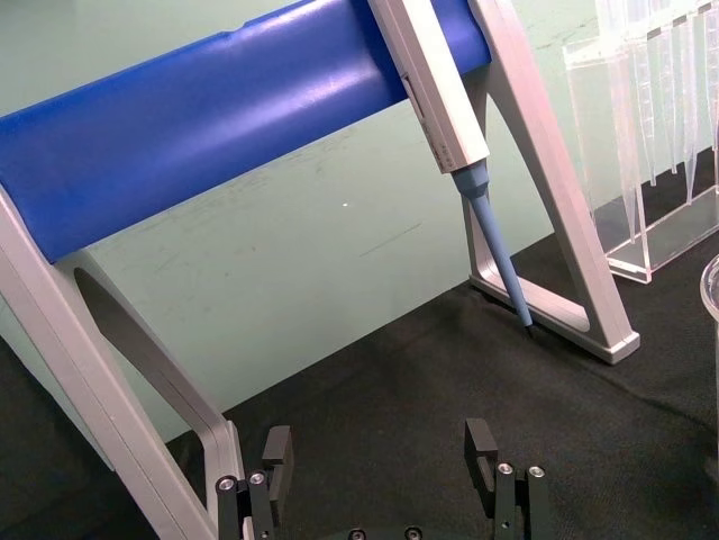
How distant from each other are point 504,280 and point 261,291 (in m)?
0.500

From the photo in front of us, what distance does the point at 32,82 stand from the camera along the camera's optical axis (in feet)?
1.717

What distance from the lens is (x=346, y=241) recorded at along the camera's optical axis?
0.719 m

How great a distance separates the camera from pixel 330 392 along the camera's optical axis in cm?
37.6

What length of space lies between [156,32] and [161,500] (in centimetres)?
55.2

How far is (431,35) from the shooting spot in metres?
0.216

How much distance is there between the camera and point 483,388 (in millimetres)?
315

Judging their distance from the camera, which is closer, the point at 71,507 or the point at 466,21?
the point at 466,21

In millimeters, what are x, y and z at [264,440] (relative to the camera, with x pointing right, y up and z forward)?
(-77, -142, 353)

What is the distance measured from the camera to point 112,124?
0.214m

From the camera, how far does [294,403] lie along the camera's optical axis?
1.247ft

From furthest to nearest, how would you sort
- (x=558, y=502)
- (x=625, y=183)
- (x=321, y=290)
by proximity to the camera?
(x=321, y=290) > (x=625, y=183) > (x=558, y=502)

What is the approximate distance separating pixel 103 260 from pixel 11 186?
43.7 cm

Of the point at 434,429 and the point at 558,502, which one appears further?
the point at 434,429

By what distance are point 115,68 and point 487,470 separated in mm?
614

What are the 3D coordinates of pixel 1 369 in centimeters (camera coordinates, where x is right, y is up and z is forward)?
(-45.7, -13.5, 55.7)

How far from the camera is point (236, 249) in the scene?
659 mm

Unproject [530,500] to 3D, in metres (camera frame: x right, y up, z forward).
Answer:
(0.055, -0.076, 0.142)

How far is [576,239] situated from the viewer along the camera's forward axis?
27.6 cm

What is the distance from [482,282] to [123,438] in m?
0.312

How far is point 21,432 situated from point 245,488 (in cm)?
58.2

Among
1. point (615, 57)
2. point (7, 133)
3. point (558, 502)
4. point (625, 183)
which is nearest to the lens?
point (7, 133)

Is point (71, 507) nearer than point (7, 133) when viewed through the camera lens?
No
